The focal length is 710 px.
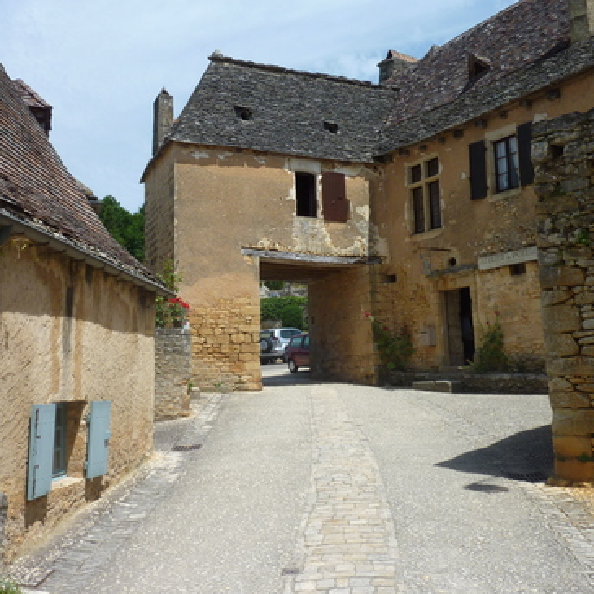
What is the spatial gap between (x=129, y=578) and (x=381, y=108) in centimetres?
1671

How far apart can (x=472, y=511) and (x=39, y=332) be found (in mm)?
3996

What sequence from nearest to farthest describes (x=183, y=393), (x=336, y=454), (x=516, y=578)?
(x=516, y=578) < (x=336, y=454) < (x=183, y=393)

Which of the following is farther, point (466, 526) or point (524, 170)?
point (524, 170)

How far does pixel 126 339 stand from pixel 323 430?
339cm

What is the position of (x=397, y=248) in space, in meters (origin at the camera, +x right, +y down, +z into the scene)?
(2.49, -1.21, 17.53)

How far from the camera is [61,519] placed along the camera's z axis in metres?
6.45

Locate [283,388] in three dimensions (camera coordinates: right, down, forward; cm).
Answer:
(-31, 214, 1668)

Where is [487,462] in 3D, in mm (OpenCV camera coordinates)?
(2151, 1874, 8048)

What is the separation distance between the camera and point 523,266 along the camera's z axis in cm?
1429

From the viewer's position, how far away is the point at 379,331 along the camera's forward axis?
17272 millimetres

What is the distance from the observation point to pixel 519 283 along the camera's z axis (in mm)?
14313

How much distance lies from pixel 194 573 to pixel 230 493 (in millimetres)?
2201

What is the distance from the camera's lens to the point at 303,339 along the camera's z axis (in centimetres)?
2389

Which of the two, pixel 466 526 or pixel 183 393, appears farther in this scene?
pixel 183 393

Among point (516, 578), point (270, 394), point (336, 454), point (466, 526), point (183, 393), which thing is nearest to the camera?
point (516, 578)

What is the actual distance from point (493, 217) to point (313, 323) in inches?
279

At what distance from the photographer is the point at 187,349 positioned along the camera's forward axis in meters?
12.6

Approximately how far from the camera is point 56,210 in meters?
7.04

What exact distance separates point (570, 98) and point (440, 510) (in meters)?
10.1

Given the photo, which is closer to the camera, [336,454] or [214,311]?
[336,454]

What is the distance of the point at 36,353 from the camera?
587 centimetres

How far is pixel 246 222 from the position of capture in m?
16.5
